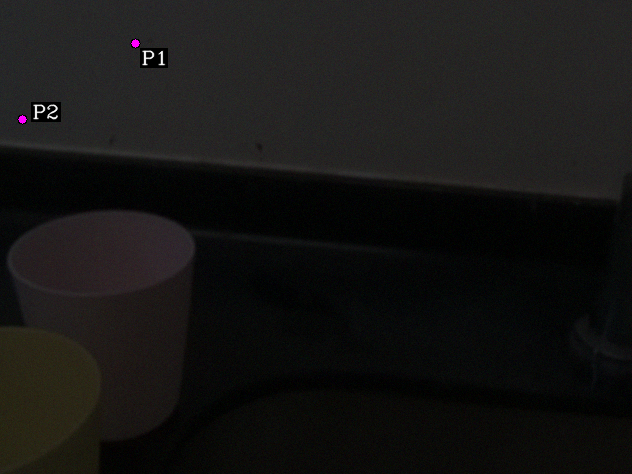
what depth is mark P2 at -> 52.4 cm
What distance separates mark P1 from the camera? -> 49.4 cm
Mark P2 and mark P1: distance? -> 9.9 cm
